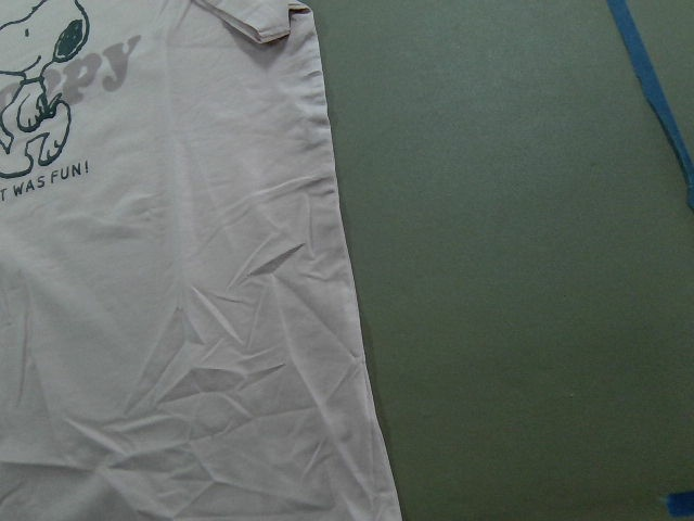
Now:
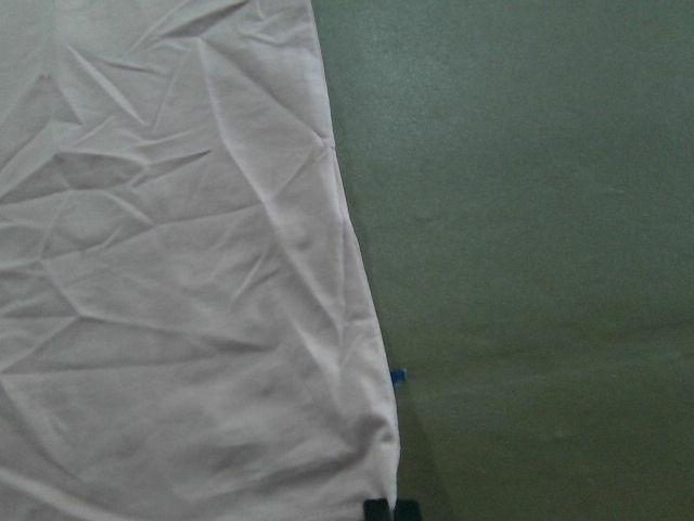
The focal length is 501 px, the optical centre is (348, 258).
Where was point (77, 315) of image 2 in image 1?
[212, 480]
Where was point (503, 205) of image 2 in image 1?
[483, 406]
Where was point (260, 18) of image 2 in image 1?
[312, 258]
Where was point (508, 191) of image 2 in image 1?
[487, 395]
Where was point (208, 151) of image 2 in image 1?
[283, 364]
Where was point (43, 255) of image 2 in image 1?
[190, 438]
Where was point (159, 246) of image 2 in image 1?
[257, 434]
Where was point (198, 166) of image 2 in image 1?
[278, 375]
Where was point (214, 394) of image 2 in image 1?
out of view
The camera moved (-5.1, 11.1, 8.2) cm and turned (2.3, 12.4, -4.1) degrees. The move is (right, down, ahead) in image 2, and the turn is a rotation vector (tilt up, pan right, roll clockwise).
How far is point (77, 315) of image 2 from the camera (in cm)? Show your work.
Match in image 1: (212, 480)
Lens distortion: small
Without the rotation = (212, 480) rotated by (-2.3, -12.4, 4.1) degrees = (63, 511)
Shift in y = 511 − 315 = 196 px
Pixels from centre = 511 − 258 = 253 px
Depth = (focal length × move down − pixels from centre × move ahead) / shift = (501 × 11.1 − 253 × 8.2) / 196 = (5561.1 − 2074.6) / 196 = 3486.5 / 196 = 17.8 cm
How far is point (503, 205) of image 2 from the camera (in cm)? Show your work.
Match in image 1: (483, 406)
Lens distortion: small
Without the rotation = (483, 406) rotated by (-2.3, -12.4, 4.1) degrees = (361, 428)
Shift in y = 428 − 205 = 223 px
Pixels from centre = 428 − 258 = 170 px
Depth = (focal length × move down − pixels from centre × move ahead) / shift = (501 × 11.1 − 170 × 8.2) / 223 = (5561.1 − 1394) / 223 = 4167.1 / 223 = 18.7 cm
